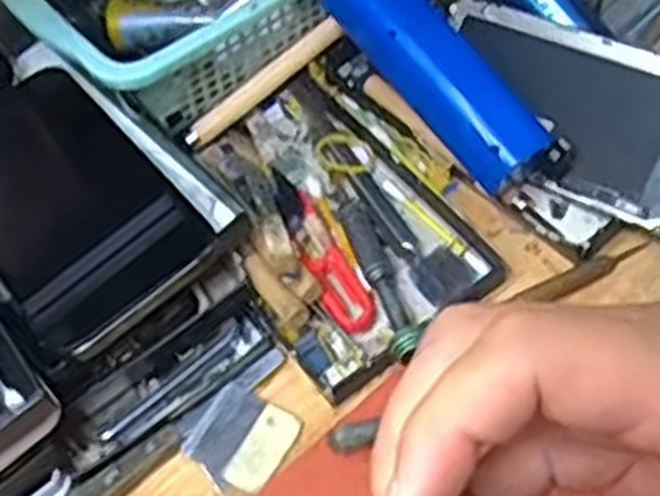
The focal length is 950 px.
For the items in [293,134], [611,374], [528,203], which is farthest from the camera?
[293,134]

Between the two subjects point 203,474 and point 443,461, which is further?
point 203,474

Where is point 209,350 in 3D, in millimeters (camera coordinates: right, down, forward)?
(-52, 45, 425)

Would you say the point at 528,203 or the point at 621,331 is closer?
the point at 621,331

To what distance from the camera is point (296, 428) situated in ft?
1.324

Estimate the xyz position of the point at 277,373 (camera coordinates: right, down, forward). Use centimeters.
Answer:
(-2.2, 5.4, 41.9)

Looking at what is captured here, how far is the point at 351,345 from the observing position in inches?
16.40

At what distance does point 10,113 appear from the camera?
496 millimetres

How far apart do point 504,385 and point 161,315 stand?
247 mm

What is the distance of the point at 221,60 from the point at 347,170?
84mm

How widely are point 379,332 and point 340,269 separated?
0.036 meters

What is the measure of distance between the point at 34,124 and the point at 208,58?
0.105 metres

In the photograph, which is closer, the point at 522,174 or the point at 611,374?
the point at 611,374

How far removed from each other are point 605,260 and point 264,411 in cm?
16.4

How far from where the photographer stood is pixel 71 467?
1.332ft

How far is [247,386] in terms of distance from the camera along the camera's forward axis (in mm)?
415

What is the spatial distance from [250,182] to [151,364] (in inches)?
3.98

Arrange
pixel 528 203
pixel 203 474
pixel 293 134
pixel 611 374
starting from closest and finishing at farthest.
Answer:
pixel 611 374 < pixel 203 474 < pixel 528 203 < pixel 293 134

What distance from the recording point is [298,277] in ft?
1.360

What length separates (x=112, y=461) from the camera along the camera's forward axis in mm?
402

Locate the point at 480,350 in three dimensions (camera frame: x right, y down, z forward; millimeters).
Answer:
(30, 20, 186)

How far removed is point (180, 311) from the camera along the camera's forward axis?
409mm

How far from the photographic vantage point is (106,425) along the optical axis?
0.412 meters
